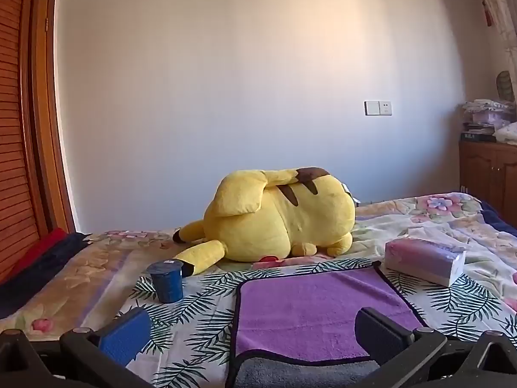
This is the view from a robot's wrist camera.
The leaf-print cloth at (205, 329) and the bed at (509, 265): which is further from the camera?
bed
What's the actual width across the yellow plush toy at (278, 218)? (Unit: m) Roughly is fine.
0.21
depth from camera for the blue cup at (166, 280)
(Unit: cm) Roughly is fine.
55
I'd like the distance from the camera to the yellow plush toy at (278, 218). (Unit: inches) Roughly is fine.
30
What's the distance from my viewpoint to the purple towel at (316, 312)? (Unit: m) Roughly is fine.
0.48
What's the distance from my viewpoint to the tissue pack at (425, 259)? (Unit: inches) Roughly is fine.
21
